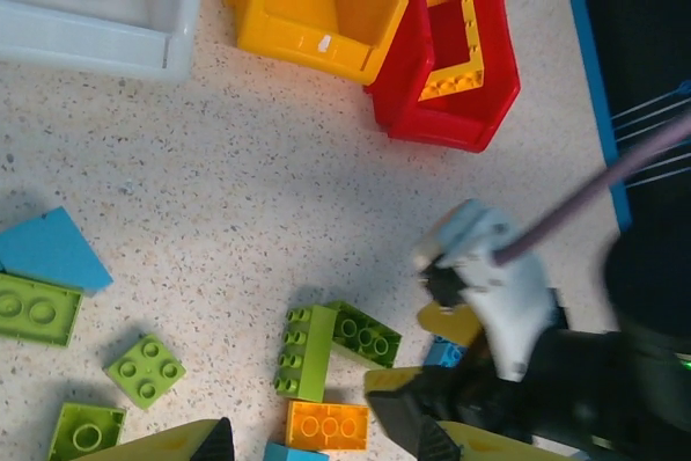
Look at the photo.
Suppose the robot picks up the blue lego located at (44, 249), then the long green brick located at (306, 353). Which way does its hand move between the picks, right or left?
Right.
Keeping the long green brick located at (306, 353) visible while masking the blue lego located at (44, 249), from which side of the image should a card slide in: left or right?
Left.
